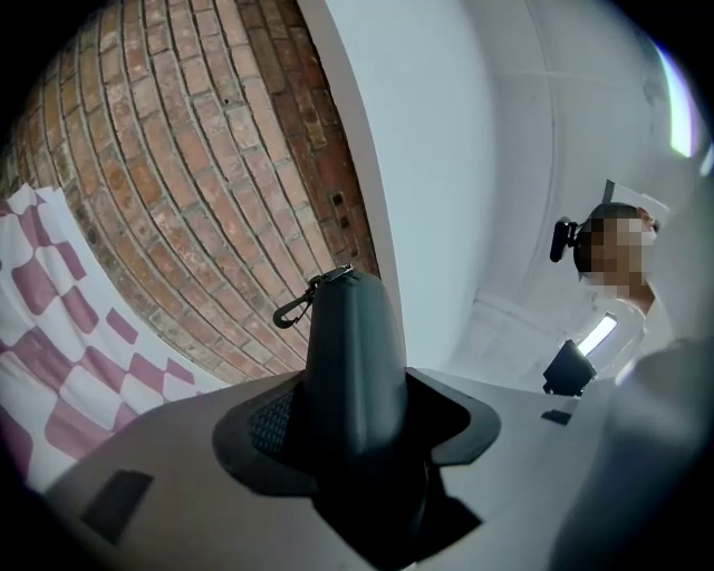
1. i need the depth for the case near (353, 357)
7.6 cm
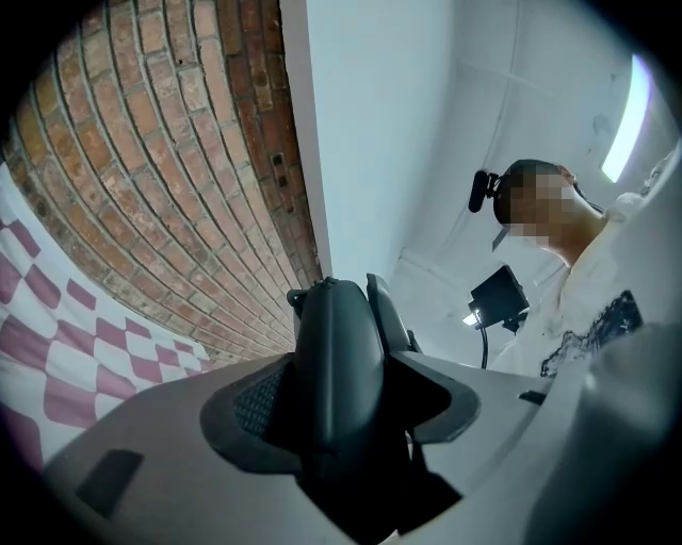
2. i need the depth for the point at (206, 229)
37.6 cm
